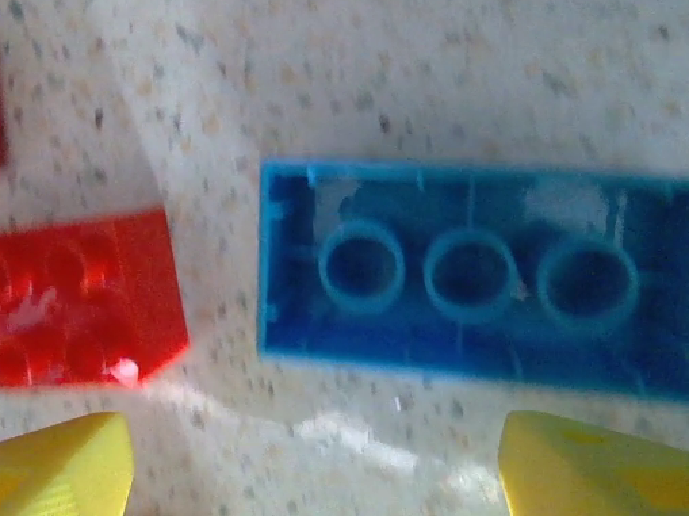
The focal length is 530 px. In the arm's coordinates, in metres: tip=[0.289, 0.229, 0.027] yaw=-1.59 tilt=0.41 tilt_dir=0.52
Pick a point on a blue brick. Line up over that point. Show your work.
Blue brick: pixel (479, 278)
Where the gripper would land: (331, 402)
Error right in the picture ~ 0.026 m
Error up in the picture ~ 0.031 m
Picture right, in the arm's axes = (cos(yaw), sin(yaw)) = (cos(-1.59), sin(-1.59)) = (-0.019, -1.000)
Picture up, in the arm's axes = (-sin(yaw), cos(yaw)) = (1.000, -0.019)
Move = error right * picture right + error up * picture up = 0.026 * (-0.019, -1.000) + 0.031 * (1.000, -0.019) = (0.031, -0.027) m
New position = tip + move = (0.289, 0.229) + (0.031, -0.027) = (0.320, 0.202) m
Distance to move = sqrt(0.031**2 + (-0.027)**2) = 0.041 m
Already lined up (within 0.02 m)? 0.041 >= 0.02, so no
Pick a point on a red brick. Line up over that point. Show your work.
Red brick: pixel (68, 298)
Where the gripper would land: (331, 402)
Error right in the picture ~ -0.046 m
Error up in the picture ~ 0.024 m
Picture right, in the arm's axes = (cos(yaw), sin(yaw)) = (cos(-1.59), sin(-1.59)) = (-0.019, -1.000)
Picture up, in the arm's axes = (-sin(yaw), cos(yaw)) = (1.000, -0.019)
Move = error right * picture right + error up * picture up = -0.046 * (-0.019, -1.000) + 0.024 * (1.000, -0.019) = (0.025, 0.046) m
New position = tip + move = (0.289, 0.229) + (0.025, 0.046) = (0.314, 0.275) m
Distance to move = sqrt(0.025**2 + 0.046**2) = 0.052 m
Already lined up (within 0.02 m)? 0.052 >= 0.02, so no
